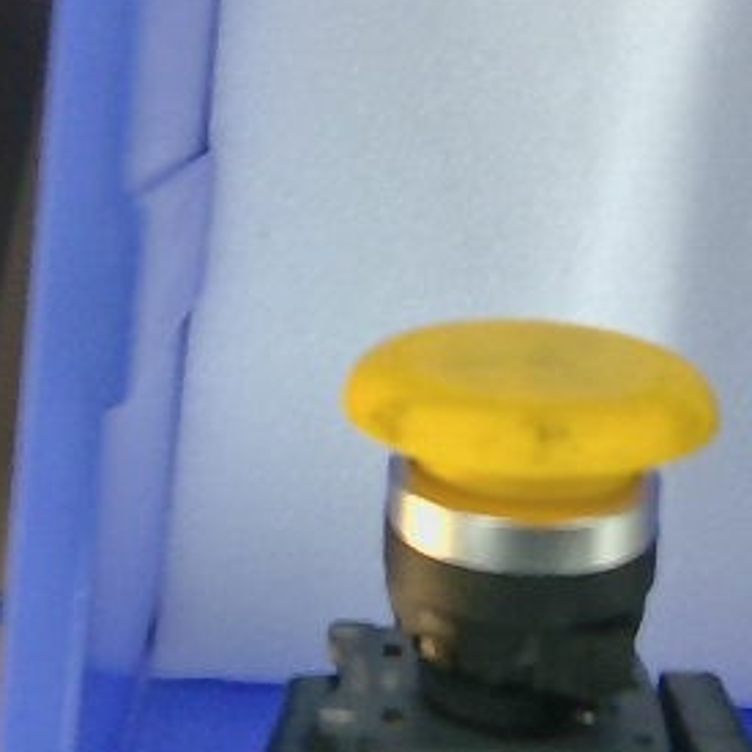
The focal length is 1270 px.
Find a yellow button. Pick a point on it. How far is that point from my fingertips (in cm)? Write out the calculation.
Where the fingertips would meet: at (501, 747), depth ≈ 16.0 cm
Yellow button: at (507, 411), depth ≈ 13.6 cm
Ahead = object depth − fingertip depth = 13.6 − 16.0 = -2.4 cm
Right of the fingertips ≈ -0.1 cm
Down from the fingertips ≈ -4.5 cm
Straight-line distance = √(ahead² + right² + down²) = √((-2.4)² + (-0.1)² + (-4.5)²) = 5.1 cm
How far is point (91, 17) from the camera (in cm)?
18.3
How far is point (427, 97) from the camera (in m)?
0.303
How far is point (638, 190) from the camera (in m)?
0.311
